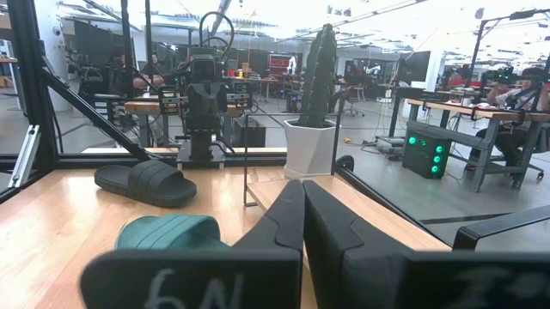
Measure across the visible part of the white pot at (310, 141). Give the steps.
Actual size ≈ 11.1 cm
Edge pixels: (287, 148), (333, 148)
Apparent size = 333 − 287 = 46 px
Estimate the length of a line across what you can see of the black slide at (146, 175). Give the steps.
Actual size ≈ 8.6 cm
Edge pixels: (140, 200), (151, 160)
Apparent size = √((151 − 140)² + (200 − 160)²) = 41 px
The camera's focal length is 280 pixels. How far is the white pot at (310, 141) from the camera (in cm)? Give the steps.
Depth = focal length × actual size / apparent size = 280 × 11.1 / 46 = 67.6 cm
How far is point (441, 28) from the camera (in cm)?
440.6
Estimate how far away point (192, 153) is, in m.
0.75
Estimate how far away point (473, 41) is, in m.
4.26
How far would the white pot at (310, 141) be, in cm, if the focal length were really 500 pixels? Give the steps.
Depth = focal length × actual size / apparent size = 500 × 11.1 / 46 = 120.7 cm
